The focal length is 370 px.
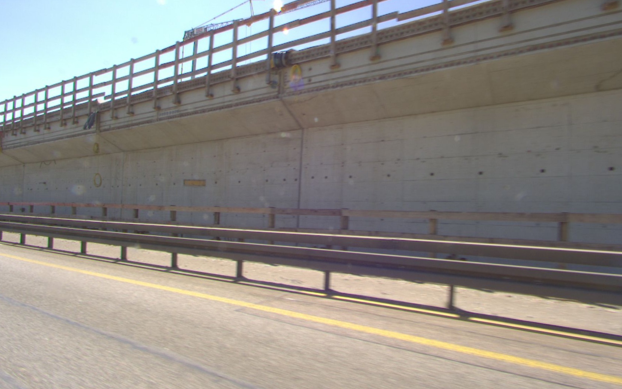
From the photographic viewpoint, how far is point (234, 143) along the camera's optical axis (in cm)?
1258

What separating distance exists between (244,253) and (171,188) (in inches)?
348

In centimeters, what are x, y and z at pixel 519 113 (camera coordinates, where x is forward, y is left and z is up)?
(786, -450, 168)

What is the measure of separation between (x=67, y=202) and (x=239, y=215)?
12.1 metres

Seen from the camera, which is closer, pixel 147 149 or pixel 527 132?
pixel 527 132

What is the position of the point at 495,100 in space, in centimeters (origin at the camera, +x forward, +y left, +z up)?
(801, -407, 198)

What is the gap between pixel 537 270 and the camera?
7.60m

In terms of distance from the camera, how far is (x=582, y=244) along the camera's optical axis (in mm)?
7198

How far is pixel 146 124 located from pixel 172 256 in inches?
279

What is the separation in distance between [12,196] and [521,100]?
89.6 feet

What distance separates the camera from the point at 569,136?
7359 mm

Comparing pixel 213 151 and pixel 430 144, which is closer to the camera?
pixel 430 144

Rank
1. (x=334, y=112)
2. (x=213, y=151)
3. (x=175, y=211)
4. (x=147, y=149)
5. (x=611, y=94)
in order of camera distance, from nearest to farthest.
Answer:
(x=611, y=94) < (x=334, y=112) < (x=175, y=211) < (x=213, y=151) < (x=147, y=149)

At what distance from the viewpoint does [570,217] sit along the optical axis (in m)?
5.98

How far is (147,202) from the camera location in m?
15.3

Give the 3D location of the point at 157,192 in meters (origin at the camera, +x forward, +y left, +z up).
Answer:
(14.89, 6.11, 0.06)

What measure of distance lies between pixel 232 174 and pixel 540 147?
8993 millimetres

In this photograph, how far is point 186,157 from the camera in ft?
46.0

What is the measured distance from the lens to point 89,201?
17887 millimetres

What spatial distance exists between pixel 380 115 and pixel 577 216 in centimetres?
494

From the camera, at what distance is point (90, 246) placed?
38.1 feet

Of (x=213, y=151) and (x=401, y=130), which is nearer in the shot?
(x=401, y=130)

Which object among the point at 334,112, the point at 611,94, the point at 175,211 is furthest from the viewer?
the point at 175,211
